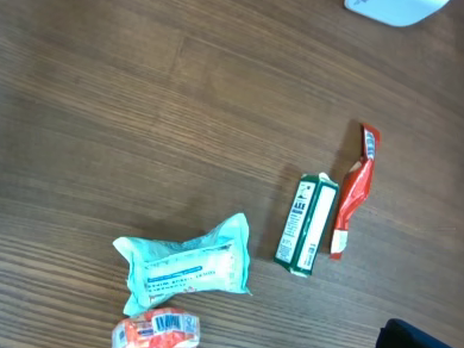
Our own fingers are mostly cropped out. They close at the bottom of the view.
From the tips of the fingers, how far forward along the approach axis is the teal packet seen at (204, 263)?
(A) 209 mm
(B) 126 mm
(A) 209 mm

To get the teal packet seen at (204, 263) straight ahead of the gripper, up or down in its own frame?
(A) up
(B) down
(B) down

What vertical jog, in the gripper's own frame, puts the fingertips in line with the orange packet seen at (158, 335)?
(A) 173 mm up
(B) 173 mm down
(B) 173 mm down

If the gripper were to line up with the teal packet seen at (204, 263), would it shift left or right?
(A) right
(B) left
(A) right

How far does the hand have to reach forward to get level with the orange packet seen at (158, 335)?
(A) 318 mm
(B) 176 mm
(B) 176 mm

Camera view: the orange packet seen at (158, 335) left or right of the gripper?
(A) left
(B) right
(A) left

